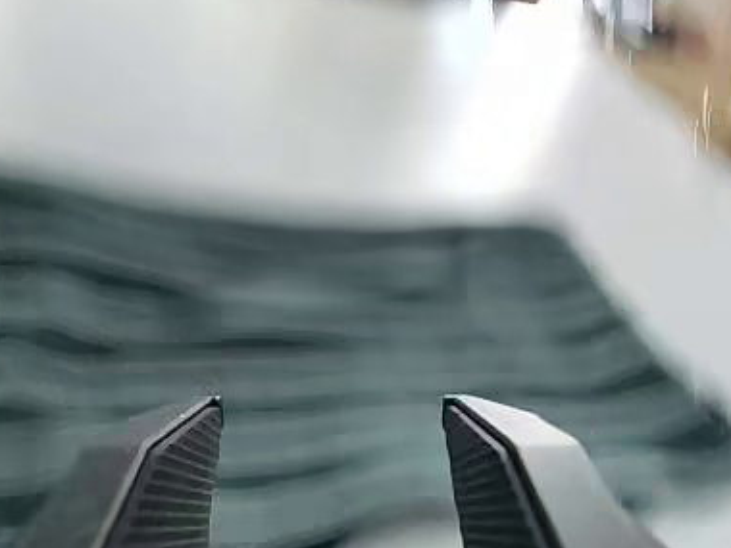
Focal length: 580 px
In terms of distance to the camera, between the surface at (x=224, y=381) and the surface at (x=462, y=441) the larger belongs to the surface at (x=224, y=381).
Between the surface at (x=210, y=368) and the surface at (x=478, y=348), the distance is 126 millimeters.
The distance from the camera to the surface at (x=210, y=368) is 229 millimeters.
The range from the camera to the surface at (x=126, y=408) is 205 millimeters.
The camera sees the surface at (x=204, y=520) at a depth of 87 millimeters.
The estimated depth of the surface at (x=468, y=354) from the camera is 273 millimeters.
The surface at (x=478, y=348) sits 279 millimeters from the camera.
